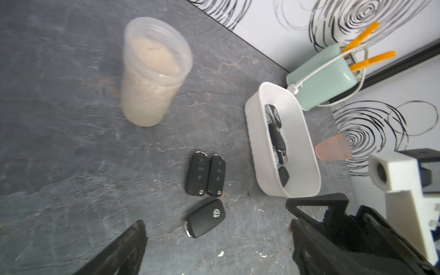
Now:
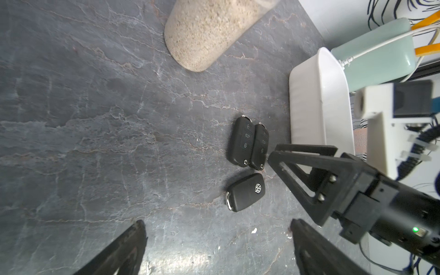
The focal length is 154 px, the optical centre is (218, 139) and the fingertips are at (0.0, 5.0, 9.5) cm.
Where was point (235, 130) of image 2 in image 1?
[190, 166]
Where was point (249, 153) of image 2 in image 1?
[204, 184]
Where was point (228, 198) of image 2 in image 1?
[187, 227]
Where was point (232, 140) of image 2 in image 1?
[188, 175]
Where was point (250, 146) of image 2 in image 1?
[205, 177]
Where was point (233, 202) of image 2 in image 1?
[192, 230]
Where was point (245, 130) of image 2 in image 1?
[199, 164]
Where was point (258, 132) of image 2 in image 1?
[213, 163]
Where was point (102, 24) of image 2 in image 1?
[70, 111]
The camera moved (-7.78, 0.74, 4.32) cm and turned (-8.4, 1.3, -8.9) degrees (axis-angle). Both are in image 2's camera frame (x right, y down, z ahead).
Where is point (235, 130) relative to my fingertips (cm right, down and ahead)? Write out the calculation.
In image 1: (190, 166)
Lens distortion: small
With the camera's turn undone = (190, 166) rotated by (8.4, -1.3, 8.9) degrees = (185, 138)
Shift in x = 185 − 235 = -50 px
Pixels from centre = 185 − 218 = -33 px
Depth = (focal length × move right − pixels from centre × move ahead) / shift = (154 × (-7.78) − (-33) × 4.32) / (-50) = (-1198.12 − (-142.56)) / (-50) = -1055.56 / (-50) = 21.1 cm
Right of the camera ≈ 2.4 cm
Down from the camera ≈ -1.0 cm
Offset = (right, down, depth) − fingertips = (2.4, -1.0, 21.1) − (0.0, 5.0, 9.5) = (2.4, -6.0, 11.6) cm
Between the fingers? no
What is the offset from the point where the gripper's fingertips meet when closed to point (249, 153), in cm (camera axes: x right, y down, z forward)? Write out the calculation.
In image 1: (204, 184)
Lens distortion: small
With the camera's turn undone = (204, 184) rotated by (8.4, -1.3, 8.9) degrees = (196, 158)
Shift in x = 196 − 249 = -53 px
Pixels from centre = 196 − 218 = -22 px
Depth = (focal length × move right − pixels from centre × move ahead) / shift = (154 × (-7.78) − (-22) × 4.32) / (-53) = (-1198.12 − (-95.04)) / (-53) = -1103.08 / (-53) = 20.8 cm
Right of the camera = (x − centre x) × depth / focal length = (249 − 218) × 20.8 / 154 = 4.2 cm
Down from the camera = (y − centre y) × depth / focal length = (153 − 139) × 20.8 / 154 = 1.9 cm
Offset = (right, down, depth) − fingertips = (4.2, 1.9, 20.8) − (0.0, 5.0, 9.5) = (4.2, -3.1, 11.3) cm
Between the fingers? no
